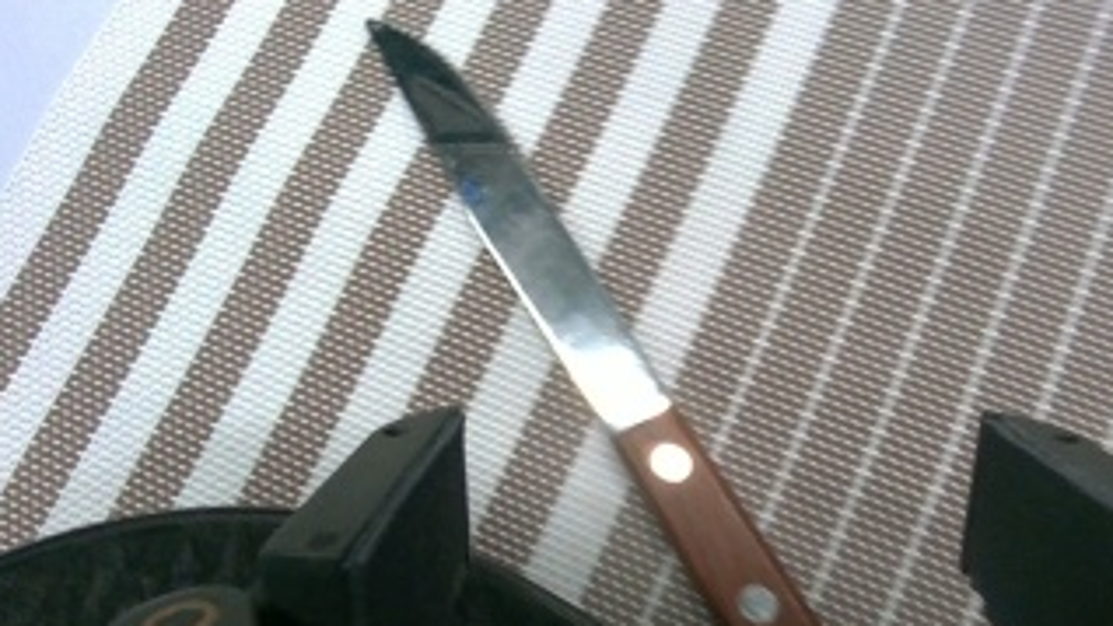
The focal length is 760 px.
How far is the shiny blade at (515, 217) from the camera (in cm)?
15.2
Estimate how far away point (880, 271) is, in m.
0.144
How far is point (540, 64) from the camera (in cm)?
15.8
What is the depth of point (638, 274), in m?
0.147
